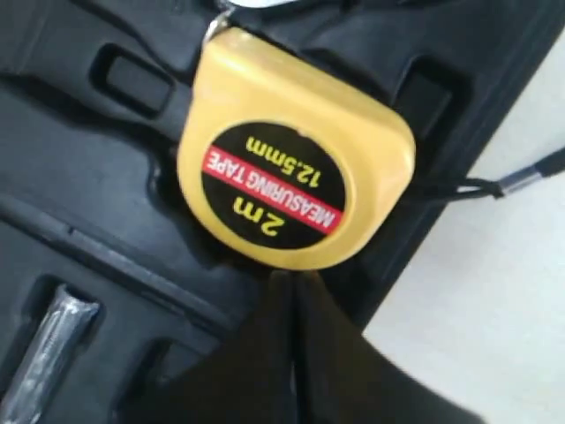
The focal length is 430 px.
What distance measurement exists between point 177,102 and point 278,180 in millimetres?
56

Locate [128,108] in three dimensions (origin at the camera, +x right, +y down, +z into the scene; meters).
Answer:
(-0.052, -0.029, 0.148)

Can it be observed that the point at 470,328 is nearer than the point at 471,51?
No

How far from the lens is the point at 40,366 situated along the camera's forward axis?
142 millimetres

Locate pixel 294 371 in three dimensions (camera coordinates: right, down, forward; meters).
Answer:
(0.003, 0.042, 0.104)

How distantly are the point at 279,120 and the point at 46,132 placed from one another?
0.071 metres

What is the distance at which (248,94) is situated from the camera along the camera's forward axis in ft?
0.349

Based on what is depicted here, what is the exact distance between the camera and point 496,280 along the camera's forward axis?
5.93 inches

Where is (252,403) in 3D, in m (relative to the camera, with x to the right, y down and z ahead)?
(-0.004, 0.027, 0.057)

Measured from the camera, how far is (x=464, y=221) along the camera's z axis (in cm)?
14.8

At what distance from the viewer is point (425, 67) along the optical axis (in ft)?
0.402

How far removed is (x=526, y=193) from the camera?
0.146 m

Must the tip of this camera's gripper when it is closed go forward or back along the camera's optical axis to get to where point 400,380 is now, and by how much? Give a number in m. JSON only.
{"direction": "back", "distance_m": 0.053}

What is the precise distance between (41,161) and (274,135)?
7.2 centimetres

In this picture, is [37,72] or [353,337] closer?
[353,337]

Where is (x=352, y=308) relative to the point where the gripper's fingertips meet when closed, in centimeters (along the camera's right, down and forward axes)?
(2.0, 0.1, 1.4)

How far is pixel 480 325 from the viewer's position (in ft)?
0.502

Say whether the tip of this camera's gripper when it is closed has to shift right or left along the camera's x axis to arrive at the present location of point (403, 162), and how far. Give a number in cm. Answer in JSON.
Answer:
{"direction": "right", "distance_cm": 2.9}

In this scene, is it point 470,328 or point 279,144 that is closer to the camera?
point 279,144

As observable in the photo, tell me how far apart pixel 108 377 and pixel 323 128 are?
0.107 metres

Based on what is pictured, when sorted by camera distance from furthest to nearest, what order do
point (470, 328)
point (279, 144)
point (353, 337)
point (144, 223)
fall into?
point (470, 328) > point (144, 223) > point (279, 144) > point (353, 337)

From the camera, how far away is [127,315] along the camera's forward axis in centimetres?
13.8

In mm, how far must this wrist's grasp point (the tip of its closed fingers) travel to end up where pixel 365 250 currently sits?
31

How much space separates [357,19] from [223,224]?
0.068m

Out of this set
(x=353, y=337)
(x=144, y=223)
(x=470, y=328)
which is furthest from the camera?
(x=470, y=328)

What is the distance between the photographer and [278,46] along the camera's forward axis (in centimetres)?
12.6

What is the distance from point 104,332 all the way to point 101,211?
0.040 meters
